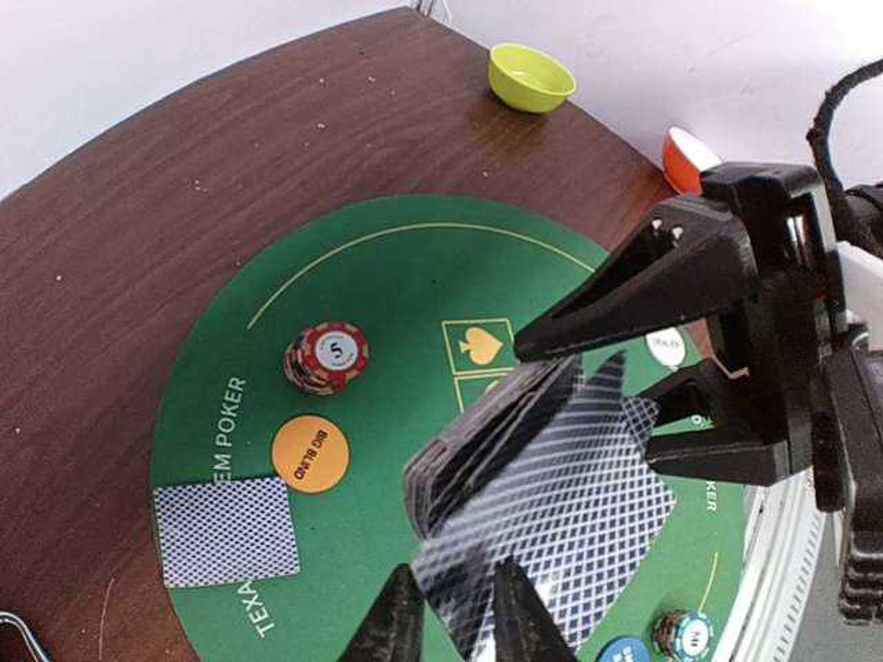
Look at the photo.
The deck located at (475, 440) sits 3cm from the gripper's fingertips.
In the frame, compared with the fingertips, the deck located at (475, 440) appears higher.
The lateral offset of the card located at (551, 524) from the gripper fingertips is 2cm to the right.
